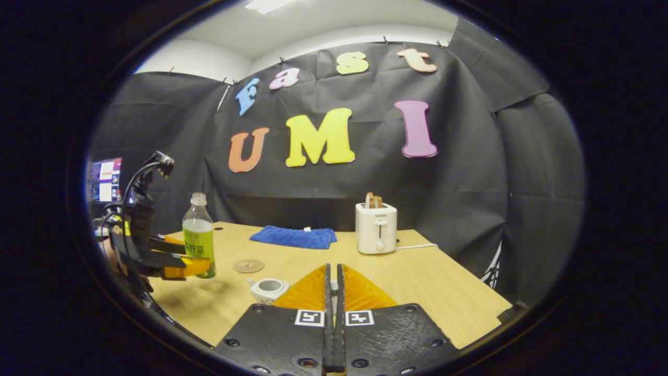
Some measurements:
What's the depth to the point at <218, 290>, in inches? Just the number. 9.1
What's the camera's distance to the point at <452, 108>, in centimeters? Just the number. 53.4
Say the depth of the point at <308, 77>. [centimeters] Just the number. 81.7
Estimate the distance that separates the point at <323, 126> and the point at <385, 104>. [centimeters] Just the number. 33.2
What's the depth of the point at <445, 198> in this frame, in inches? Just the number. 23.5
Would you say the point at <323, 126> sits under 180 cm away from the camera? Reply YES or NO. YES
